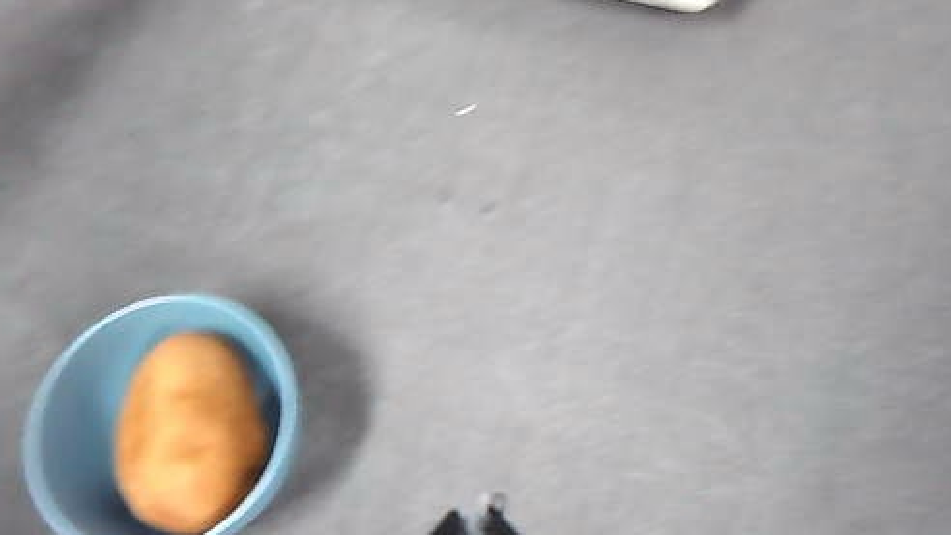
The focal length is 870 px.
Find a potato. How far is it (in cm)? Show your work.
Location: (190, 427)
Edges: (167, 532), (220, 336)
Size in the image = sqrt((220 - 167)**2 + (532 - 336)**2) = 203 px
Actual size ~ 9.4 cm
Distance from the camera = focal length * actual size / size in the image = 870 * 9.4 / 203 = 40.3 cm
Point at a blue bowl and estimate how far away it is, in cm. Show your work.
Location: (66, 443)
Edges: (25, 472), (295, 382)
Size in the image = sqrt((295 - 25)**2 + (472 - 382)**2) = 285 px
Actual size ~ 12.3 cm
Distance from the camera = focal length * actual size / size in the image = 870 * 12.3 / 285 = 37.5 cm
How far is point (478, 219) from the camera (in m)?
0.466
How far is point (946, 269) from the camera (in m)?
0.422
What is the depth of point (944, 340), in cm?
41.1
